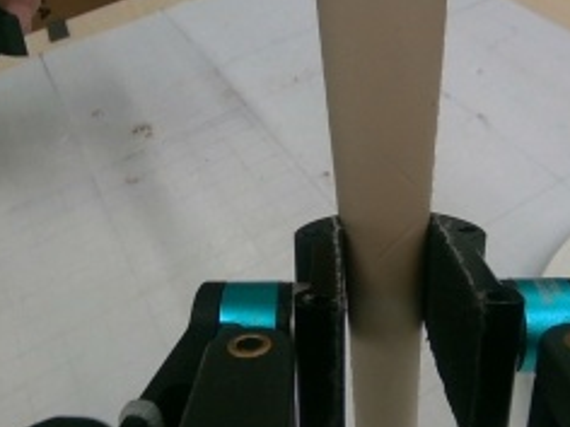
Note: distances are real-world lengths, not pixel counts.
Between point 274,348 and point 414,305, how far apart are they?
0.134ft

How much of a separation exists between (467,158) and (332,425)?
298mm

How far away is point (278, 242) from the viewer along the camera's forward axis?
1.053 feet

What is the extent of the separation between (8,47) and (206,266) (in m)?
0.150

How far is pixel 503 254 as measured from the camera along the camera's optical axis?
0.936ft

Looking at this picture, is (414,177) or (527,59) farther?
(527,59)

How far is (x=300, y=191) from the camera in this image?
34.7 cm

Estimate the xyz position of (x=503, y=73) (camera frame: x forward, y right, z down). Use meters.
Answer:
(0.395, 0.168, -0.107)

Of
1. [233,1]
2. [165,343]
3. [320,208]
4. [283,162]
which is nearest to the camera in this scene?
[165,343]

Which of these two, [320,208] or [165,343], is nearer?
[165,343]

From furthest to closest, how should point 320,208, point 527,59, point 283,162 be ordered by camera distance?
point 527,59, point 283,162, point 320,208

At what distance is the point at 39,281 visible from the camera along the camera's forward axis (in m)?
0.334

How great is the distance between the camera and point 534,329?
0.069 meters

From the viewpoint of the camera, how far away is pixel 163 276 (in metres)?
0.320

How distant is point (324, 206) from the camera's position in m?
0.335

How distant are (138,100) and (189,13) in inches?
5.47

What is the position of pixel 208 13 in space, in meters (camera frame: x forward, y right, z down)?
(0.531, -0.073, -0.195)

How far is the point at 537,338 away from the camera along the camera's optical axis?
2.71 inches

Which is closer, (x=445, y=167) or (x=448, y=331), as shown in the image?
(x=448, y=331)

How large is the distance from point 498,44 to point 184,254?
0.301m

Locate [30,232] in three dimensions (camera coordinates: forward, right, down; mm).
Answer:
(366, -169, 14)

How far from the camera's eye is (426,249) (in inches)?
3.61

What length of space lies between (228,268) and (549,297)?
25.5 centimetres
